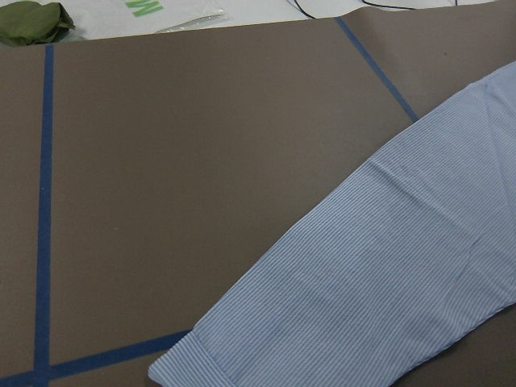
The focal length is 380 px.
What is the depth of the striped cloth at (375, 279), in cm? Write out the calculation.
True size ≈ 15.4 cm
Edges: (321, 202), (430, 357)
Size in the image = sqrt((430 - 321)^2 + (357 - 202)^2) = 189 px
Depth = focal length * true size / size in the image = 380 * 15.4 / 189 = 31.0 cm
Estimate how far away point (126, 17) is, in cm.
69.9
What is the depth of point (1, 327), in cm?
27.0
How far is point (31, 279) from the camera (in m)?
0.292
